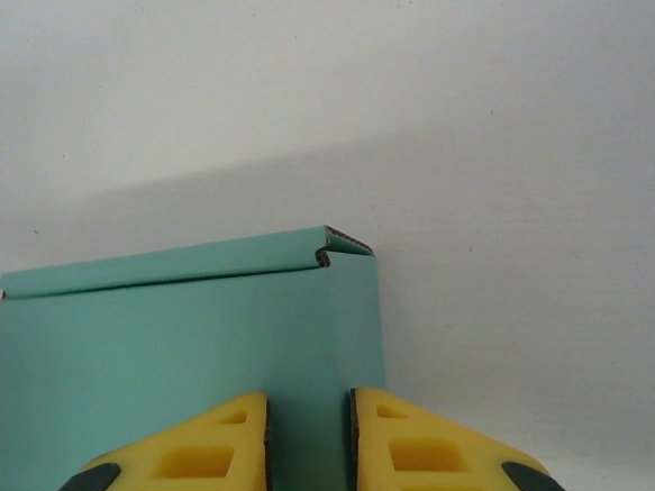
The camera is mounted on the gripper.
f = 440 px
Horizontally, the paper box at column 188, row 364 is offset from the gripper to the left.
